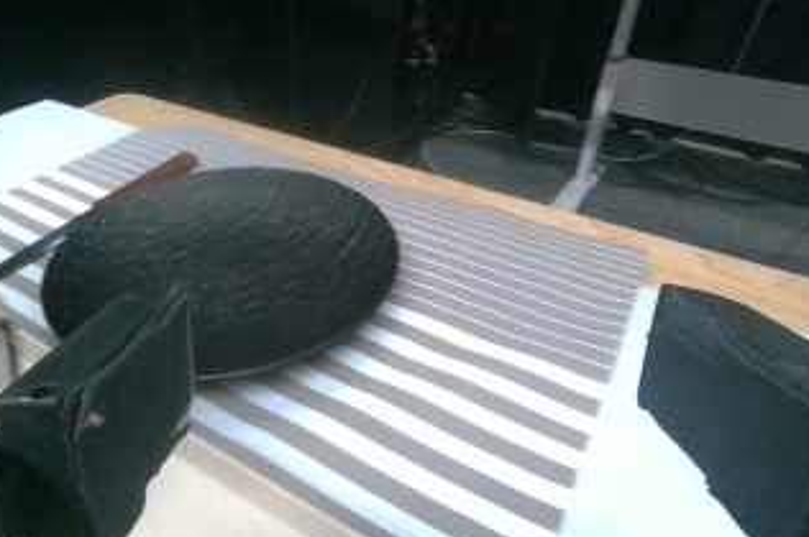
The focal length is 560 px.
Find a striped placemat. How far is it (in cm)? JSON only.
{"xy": [418, 430], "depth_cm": 26.1}
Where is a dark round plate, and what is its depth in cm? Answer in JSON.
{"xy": [275, 244], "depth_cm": 36.2}
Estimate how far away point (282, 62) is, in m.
1.501
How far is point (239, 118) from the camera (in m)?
1.603
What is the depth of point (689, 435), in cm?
8.3
